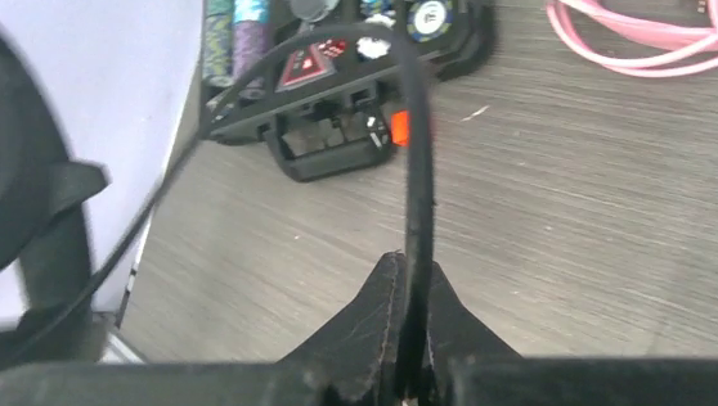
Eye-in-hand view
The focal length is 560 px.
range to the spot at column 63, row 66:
0.71 m
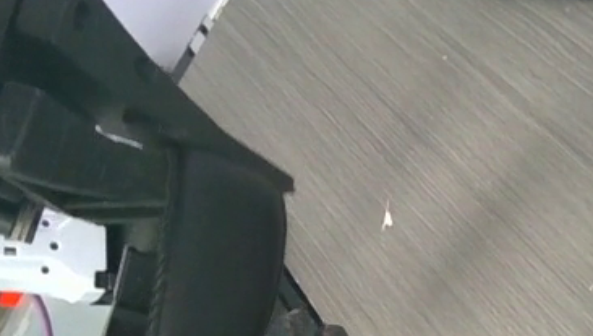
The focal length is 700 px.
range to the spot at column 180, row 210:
0.20 m
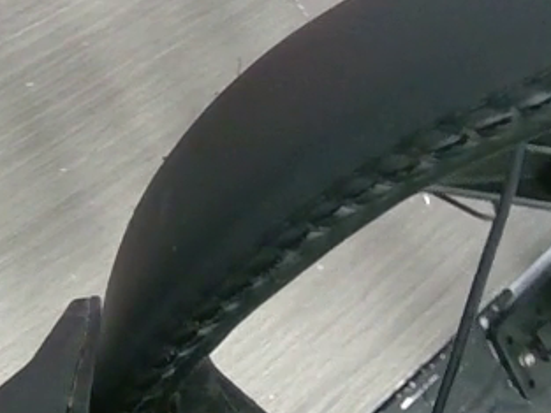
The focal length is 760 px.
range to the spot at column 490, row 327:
0.61 m
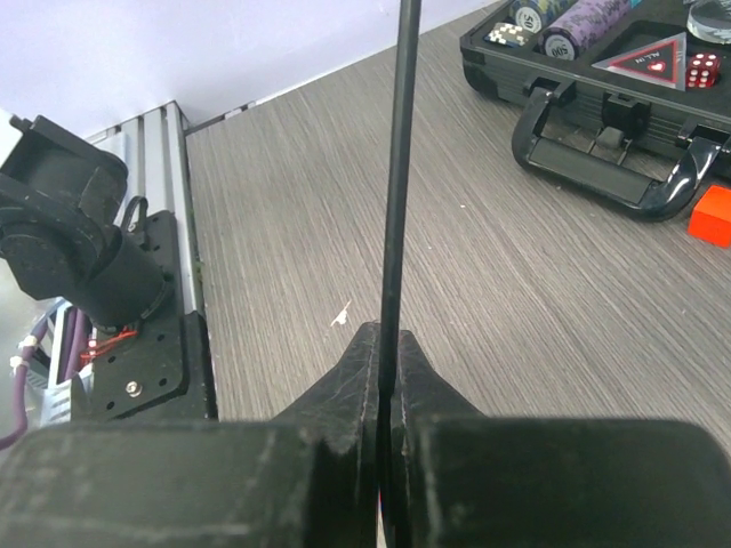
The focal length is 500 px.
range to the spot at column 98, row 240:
0.32 m
